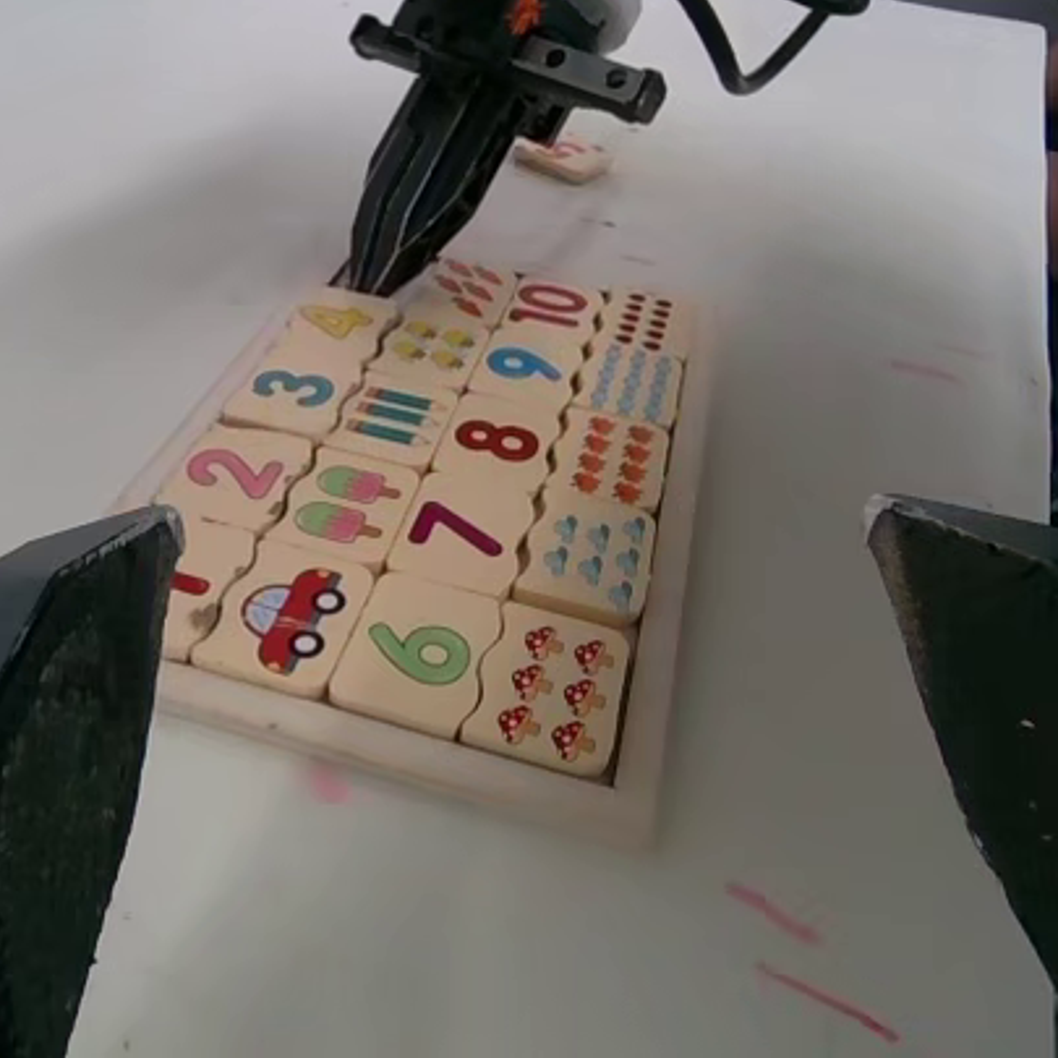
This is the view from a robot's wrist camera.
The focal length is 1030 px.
(1) What is the depth value of the puzzle board, in metres?
Solution: The puzzle board lies at roughly 0.247m from the camera.
(2) Report the depth value at the number tile at pixel (421, 638). Use metres.
Solution: The camera sees the number tile at pixel (421, 638) at a depth of 0.208m.
(3) The number tile at pixel (421, 638) — how wide is it in reality, in metres?
Solution: The physical width of the number tile at pixel (421, 638) comes out to 0.026m.
